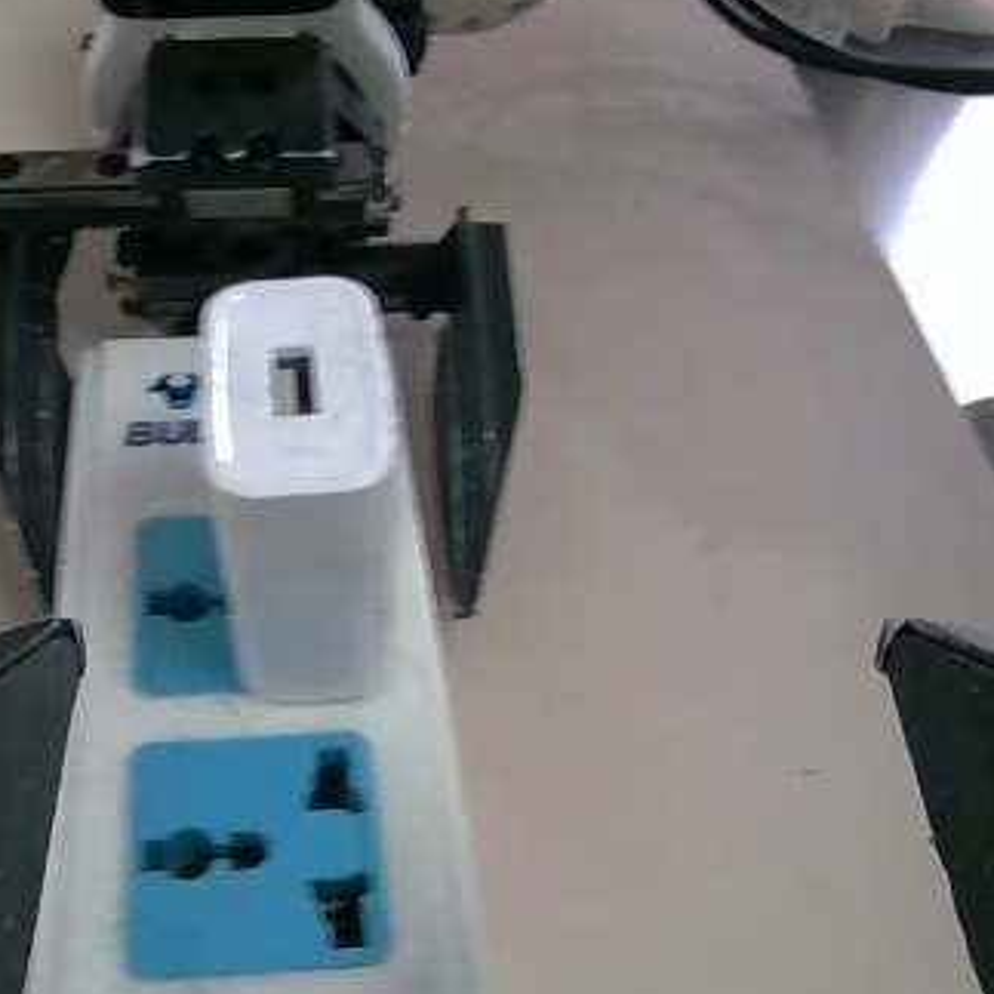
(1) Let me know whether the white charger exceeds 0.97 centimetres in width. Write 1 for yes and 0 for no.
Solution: 1
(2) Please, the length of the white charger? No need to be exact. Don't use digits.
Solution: Six centimetres
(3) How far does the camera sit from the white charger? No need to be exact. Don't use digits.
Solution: Fifteen centimetres
